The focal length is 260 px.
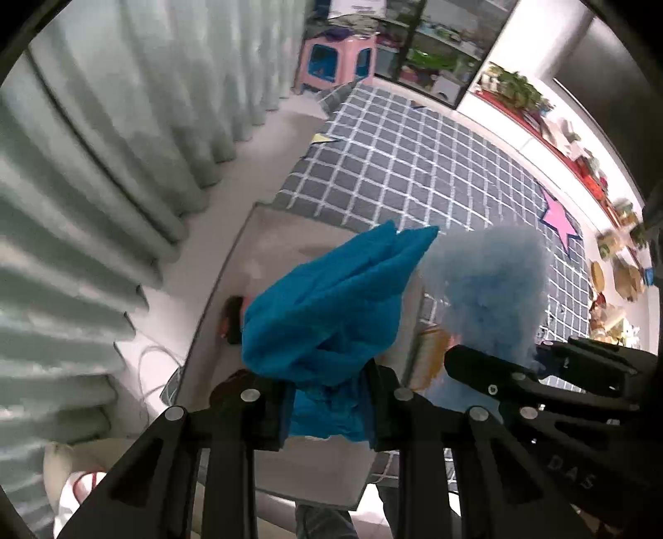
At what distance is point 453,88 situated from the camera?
1.136 meters

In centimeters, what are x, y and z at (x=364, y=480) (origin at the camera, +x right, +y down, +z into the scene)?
(3.9, 19.5, 19.3)

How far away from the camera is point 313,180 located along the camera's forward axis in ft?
1.266

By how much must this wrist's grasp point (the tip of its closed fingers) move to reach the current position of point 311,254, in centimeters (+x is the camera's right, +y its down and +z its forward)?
(-1.8, -7.3, 21.4)

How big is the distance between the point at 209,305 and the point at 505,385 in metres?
0.234

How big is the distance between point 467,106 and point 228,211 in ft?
5.358

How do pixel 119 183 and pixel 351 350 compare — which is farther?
pixel 119 183

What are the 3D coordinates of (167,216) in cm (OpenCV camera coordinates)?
(-54.6, -22.9, 73.5)

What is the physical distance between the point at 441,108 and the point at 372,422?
190.3 centimetres

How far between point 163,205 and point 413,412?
35.62 inches

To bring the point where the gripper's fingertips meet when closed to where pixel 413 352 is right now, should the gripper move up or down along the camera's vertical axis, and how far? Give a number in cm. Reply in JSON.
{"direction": "down", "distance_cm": 3.5}

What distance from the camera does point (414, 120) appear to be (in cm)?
46.3

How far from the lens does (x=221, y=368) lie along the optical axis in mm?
292

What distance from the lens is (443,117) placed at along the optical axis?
47.6 centimetres

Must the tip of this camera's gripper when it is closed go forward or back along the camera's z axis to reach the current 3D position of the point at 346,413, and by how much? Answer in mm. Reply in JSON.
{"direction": "back", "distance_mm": 27}

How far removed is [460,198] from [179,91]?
79.2 centimetres

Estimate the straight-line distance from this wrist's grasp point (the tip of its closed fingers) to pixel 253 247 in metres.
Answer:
0.212

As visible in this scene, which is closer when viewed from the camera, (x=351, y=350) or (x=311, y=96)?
(x=351, y=350)

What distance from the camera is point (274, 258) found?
0.341m

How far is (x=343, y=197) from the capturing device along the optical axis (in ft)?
1.260

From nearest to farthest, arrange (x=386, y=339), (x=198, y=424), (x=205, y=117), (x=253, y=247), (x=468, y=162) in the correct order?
(x=198, y=424), (x=386, y=339), (x=253, y=247), (x=468, y=162), (x=205, y=117)

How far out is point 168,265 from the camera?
34.24 inches

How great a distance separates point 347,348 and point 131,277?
3.003 feet

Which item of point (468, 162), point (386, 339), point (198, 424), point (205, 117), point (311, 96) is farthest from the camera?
point (311, 96)

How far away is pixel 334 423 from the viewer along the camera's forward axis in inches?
4.25

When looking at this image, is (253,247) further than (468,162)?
No

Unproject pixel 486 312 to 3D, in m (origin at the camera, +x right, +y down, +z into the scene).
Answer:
(0.080, 0.015, 0.107)
